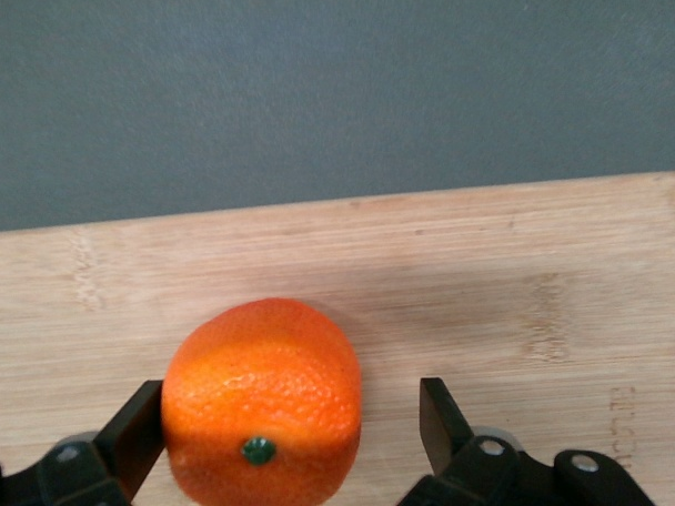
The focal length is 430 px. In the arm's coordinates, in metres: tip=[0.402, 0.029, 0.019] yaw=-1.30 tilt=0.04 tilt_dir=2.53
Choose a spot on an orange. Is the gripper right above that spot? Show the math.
Orange: pixel (265, 400)
Spot straight below the gripper: (296, 406)
Error right in the image ~ -0.004 m
Error up in the image ~ 0.024 m
Image right, in the arm's axes = (cos(yaw), sin(yaw)) = (cos(-1.30), sin(-1.30)) = (0.267, -0.964)
Image up, in the arm's axes = (-sin(yaw), cos(yaw)) = (0.964, 0.267)
Move = error right * image right + error up * image up = -0.004 * (0.267, -0.964) + 0.024 * (0.964, 0.267) = (0.022, 0.010) m
Goal = tip + move = (0.402, 0.029) + (0.022, 0.010) = (0.424, 0.039) m
Length of the move = sqrt(0.022**2 + 0.010**2) = 0.024 m
Lined up (within 0.02 m)? 0.024 >= 0.02, so no
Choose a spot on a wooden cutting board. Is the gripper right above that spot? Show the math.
Wooden cutting board: pixel (464, 274)
Spot straight below the gripper: (296, 406)
Error right in the image ~ 0.067 m
Error up in the image ~ 0.048 m
Image right, in the arm's axes = (cos(yaw), sin(yaw)) = (cos(-1.30), sin(-1.30)) = (0.267, -0.964)
Image up, in the arm's axes = (-sin(yaw), cos(yaw)) = (0.964, 0.267)
Move = error right * image right + error up * image up = 0.067 * (0.267, -0.964) + 0.048 * (0.964, 0.267) = (0.064, -0.052) m
Goal = tip + move = (0.402, 0.029) + (0.064, -0.052) = (0.466, -0.023) m
Length of the move = sqrt(0.064**2 + (-0.052)**2) = 0.082 m
Lined up (within 0.02 m)? 0.082 >= 0.02, so no
